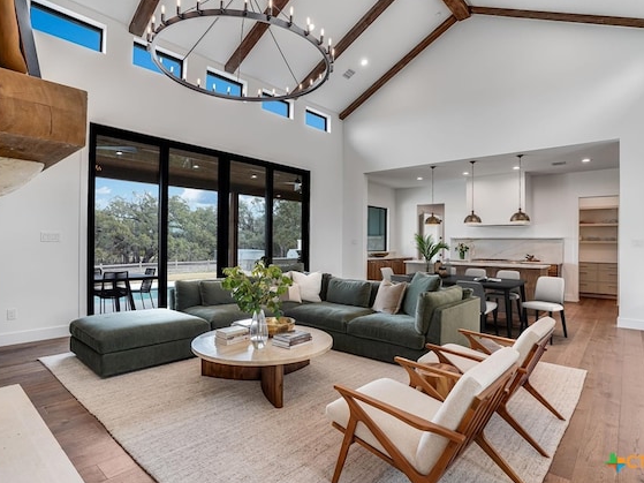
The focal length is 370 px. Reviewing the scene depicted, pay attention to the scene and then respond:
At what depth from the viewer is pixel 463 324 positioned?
13.0ft

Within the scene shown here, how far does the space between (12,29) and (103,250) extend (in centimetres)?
494

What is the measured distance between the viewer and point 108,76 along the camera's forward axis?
5126mm

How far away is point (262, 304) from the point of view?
3235 millimetres

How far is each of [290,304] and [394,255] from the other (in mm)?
6754

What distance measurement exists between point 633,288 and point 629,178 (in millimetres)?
1630

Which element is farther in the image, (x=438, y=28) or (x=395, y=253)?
(x=395, y=253)

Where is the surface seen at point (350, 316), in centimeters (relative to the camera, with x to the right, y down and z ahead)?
(34, 86, 427)

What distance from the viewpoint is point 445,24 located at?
6.84m

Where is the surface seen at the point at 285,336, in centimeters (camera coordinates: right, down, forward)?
(-31, 82, 322)

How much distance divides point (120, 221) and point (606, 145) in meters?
7.49

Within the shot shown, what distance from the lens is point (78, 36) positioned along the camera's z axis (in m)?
4.90

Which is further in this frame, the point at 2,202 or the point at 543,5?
the point at 543,5

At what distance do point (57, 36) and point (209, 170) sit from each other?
2.53 meters

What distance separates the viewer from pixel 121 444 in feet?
7.72

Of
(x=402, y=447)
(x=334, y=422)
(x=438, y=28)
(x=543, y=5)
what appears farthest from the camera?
(x=438, y=28)

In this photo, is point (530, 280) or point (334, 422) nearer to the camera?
point (334, 422)

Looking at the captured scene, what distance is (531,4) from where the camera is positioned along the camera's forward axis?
5652 millimetres

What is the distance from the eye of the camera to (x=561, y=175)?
8.26 metres

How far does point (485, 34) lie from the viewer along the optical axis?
21.6 feet

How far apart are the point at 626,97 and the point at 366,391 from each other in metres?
6.06

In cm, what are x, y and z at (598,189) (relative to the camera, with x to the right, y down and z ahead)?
(597, -112, 780)

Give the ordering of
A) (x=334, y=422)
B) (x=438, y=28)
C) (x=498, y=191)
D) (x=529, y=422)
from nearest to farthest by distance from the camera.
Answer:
(x=334, y=422) → (x=529, y=422) → (x=438, y=28) → (x=498, y=191)
